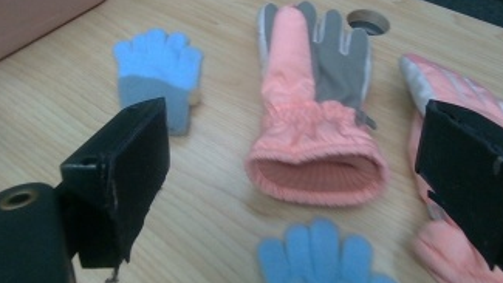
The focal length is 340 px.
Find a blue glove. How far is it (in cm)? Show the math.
Position in the image: (304, 263)
Edge pixels: (257, 253), (372, 253)
Apparent span = 372 − 257 = 115 px
True span ≈ 7.6 cm
Distance from the camera = focal length × true span / apparent span = 340 × 7.6 / 115 = 22.5 cm
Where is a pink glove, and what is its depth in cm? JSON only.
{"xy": [454, 262], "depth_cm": 19.5}
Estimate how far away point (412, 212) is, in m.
0.25
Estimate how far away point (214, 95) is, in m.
0.31
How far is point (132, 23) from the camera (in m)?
0.37
